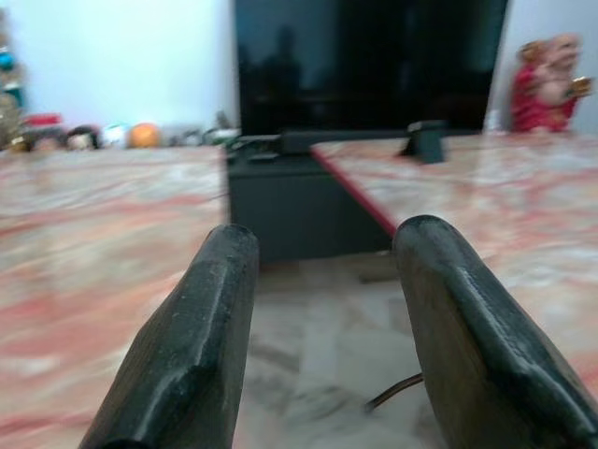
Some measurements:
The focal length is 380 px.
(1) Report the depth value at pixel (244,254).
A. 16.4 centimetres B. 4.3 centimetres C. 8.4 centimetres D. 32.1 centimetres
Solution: C
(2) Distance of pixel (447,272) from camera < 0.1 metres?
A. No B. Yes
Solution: B
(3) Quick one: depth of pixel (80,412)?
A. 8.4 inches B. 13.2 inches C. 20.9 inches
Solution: A
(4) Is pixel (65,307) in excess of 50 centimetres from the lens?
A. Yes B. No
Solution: B
